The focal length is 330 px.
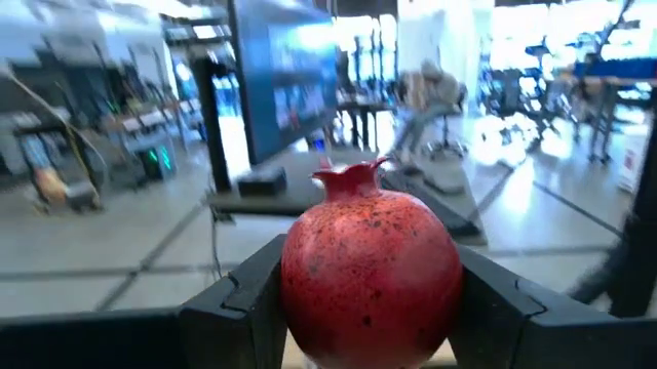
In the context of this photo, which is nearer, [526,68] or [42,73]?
[42,73]

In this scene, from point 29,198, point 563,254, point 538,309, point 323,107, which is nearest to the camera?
point 538,309

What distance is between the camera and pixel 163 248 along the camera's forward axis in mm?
2745

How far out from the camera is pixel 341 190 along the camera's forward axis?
0.086 m

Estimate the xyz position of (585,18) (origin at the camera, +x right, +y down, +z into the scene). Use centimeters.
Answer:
(317.4, -211.1, 409.8)

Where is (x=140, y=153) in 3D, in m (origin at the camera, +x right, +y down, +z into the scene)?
(-2.450, -0.448, 4.240)

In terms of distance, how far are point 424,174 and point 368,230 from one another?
1.152m

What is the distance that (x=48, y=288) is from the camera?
7.640ft

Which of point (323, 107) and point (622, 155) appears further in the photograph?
point (622, 155)

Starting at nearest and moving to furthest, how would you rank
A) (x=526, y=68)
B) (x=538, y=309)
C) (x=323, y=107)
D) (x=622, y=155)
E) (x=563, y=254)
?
(x=538, y=309) < (x=323, y=107) < (x=563, y=254) < (x=622, y=155) < (x=526, y=68)

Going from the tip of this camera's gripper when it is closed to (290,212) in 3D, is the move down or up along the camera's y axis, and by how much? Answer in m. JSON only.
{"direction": "down", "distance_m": 0.045}

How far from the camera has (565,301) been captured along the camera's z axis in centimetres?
6.3

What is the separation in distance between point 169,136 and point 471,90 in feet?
14.891

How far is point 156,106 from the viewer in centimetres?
483.1

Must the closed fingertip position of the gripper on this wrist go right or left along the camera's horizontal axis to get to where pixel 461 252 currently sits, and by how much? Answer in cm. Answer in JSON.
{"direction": "right", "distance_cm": 2.5}

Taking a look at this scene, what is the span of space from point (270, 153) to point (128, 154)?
4171mm

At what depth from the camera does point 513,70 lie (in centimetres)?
467.1

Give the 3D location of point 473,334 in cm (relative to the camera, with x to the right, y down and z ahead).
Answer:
(3.3, 3.4, 7.6)

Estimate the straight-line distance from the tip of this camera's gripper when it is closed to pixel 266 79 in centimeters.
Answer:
78.7

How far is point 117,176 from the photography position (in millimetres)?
4216

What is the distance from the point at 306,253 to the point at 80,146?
16.249 feet

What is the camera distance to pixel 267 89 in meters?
0.828

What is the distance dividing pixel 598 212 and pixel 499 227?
90.8 cm

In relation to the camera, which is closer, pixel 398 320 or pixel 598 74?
pixel 398 320

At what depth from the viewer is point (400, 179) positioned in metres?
1.112

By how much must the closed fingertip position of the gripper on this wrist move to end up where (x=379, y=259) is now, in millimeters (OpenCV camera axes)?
(0, -3, -37)

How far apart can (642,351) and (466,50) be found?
5.556 meters
